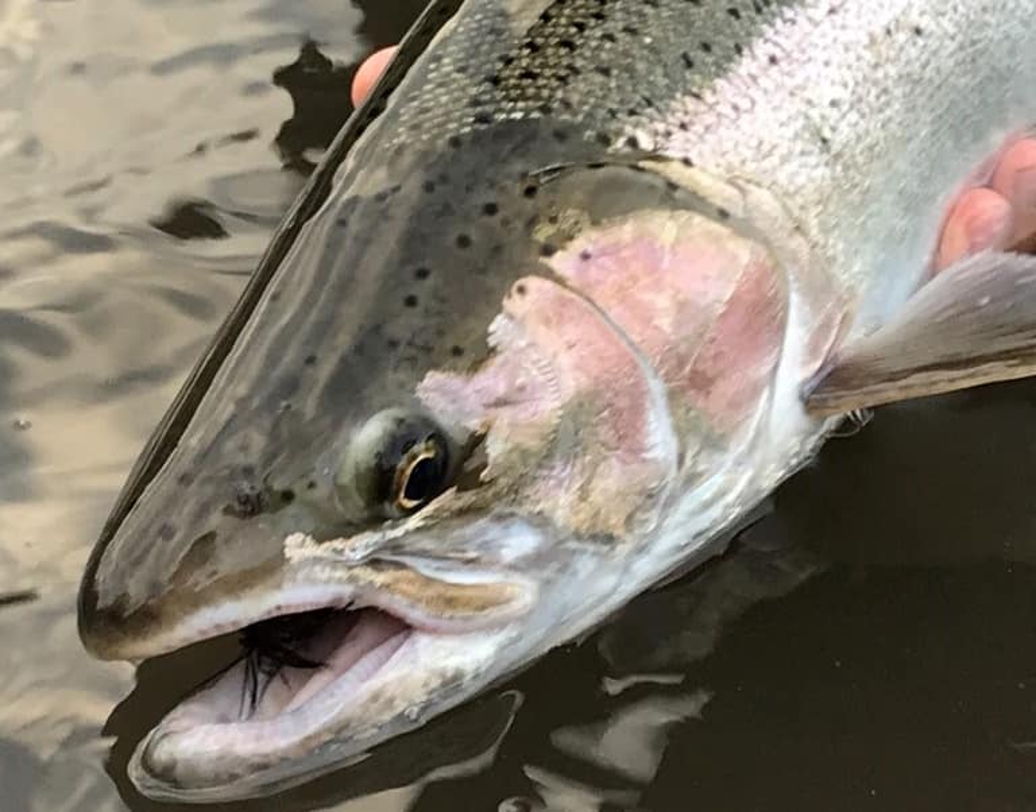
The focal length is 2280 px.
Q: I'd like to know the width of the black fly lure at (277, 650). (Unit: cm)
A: Best guess: 1.7 cm.
